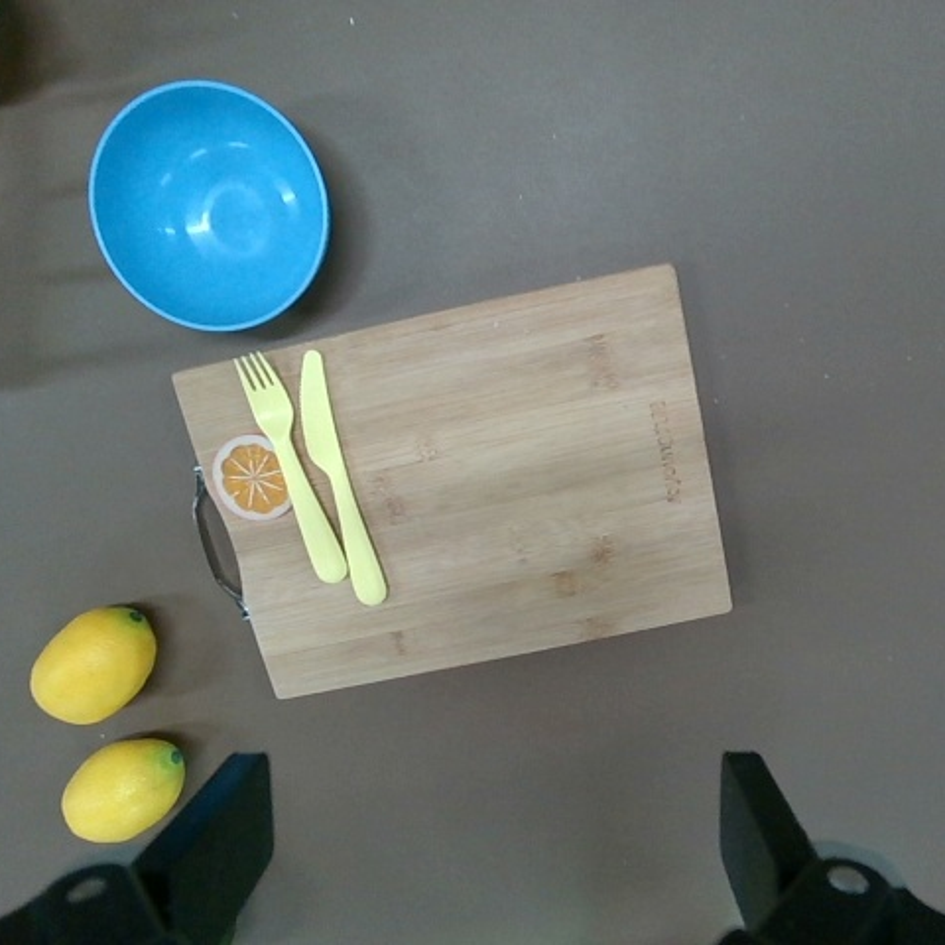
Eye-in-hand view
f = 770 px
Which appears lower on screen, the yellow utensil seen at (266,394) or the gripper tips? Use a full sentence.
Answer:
In the picture, the gripper tips appear lower than the yellow utensil seen at (266,394).
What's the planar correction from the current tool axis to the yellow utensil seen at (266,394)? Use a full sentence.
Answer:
The horizontal and vertical correction to target the yellow utensil seen at (266,394) is 6.7 inches left and 3.5 inches up.
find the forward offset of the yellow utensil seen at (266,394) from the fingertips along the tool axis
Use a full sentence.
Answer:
For the fingertips to be even with the yellow utensil seen at (266,394), the arm must advance 13.1 inches.
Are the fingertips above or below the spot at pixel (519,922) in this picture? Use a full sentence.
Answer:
In the picture, the fingertips are above the spot at pixel (519,922).
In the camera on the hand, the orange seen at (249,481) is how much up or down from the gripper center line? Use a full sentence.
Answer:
For the arm to point straight at the orange seen at (249,481), its up/down shift in the gripper's own frame is 1.3 inches up.
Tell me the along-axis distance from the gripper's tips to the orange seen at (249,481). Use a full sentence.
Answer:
For the fingertips to be even with the orange seen at (249,481), the arm must advance 13.4 inches.
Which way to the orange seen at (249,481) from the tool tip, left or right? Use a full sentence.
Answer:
The side of the gripper that the orange seen at (249,481) is on is the left.
